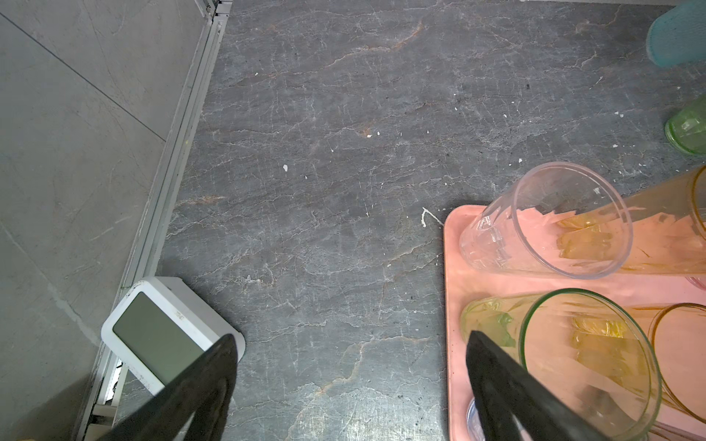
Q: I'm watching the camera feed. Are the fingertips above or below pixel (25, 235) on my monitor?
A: below
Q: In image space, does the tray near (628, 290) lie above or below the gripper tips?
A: above
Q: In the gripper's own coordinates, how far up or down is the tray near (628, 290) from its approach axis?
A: 12.6 cm down
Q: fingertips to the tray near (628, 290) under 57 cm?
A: yes
